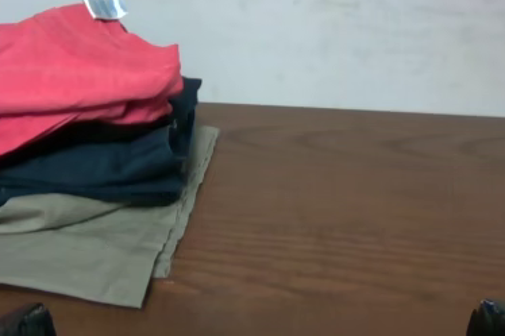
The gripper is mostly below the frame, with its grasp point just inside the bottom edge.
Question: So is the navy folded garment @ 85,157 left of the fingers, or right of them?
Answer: Left, I think.

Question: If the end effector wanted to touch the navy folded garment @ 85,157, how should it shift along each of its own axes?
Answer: Move 0.137 m left, 0.067 m down and 0.235 m forward.

